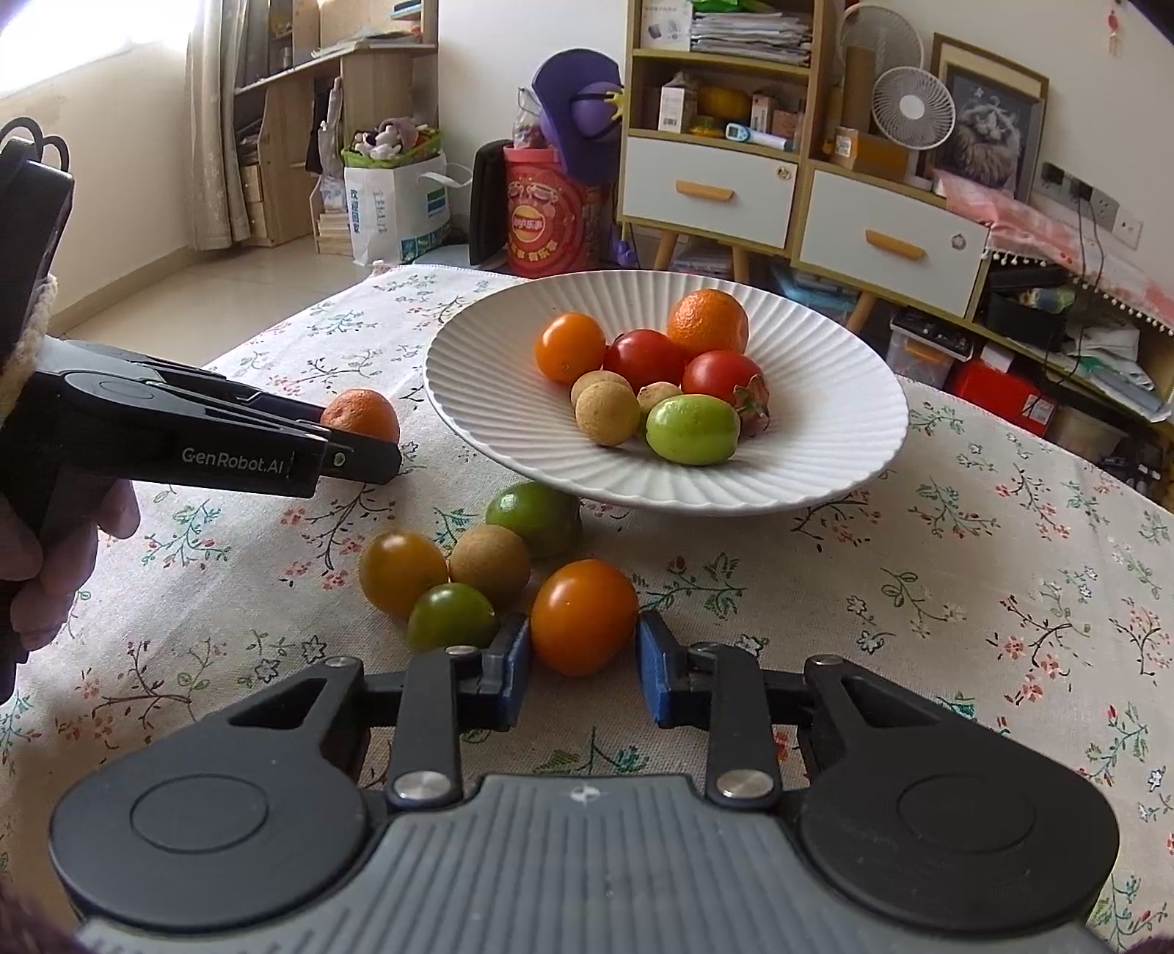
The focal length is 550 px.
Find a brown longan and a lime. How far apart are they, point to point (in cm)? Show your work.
Brown longan: pixel (489, 566), depth ≈ 15.9 cm
Lime: pixel (533, 518), depth ≈ 17.5 cm
Difference across the image ≈ 1.8 cm
Depth difference = 17.5 − 15.9 = 1.6 cm
Total distance = √(difference across the image² + depth difference²) = √(1.8² + 1.6²) = 2.4 cm
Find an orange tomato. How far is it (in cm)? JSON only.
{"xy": [583, 617], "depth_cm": 12.7}
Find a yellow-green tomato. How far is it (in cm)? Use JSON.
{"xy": [453, 618], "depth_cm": 14.3}
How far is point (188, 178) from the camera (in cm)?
145.1
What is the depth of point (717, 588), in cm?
17.8
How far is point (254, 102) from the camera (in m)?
1.365
